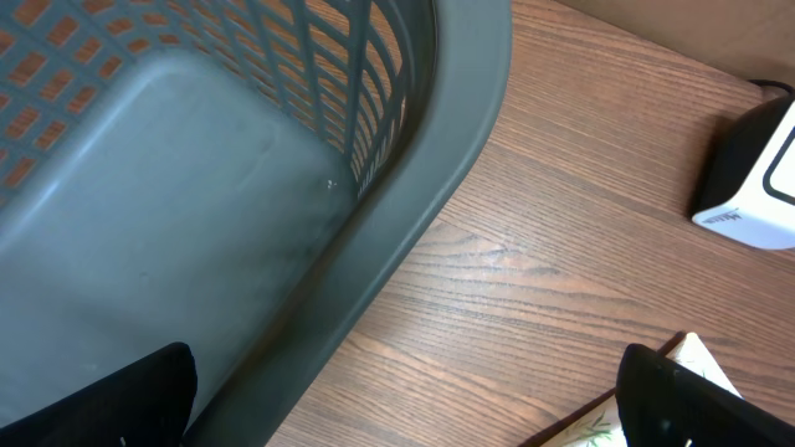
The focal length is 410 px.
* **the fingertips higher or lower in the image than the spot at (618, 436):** Higher.
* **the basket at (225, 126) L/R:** Left.
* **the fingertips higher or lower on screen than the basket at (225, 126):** Lower.
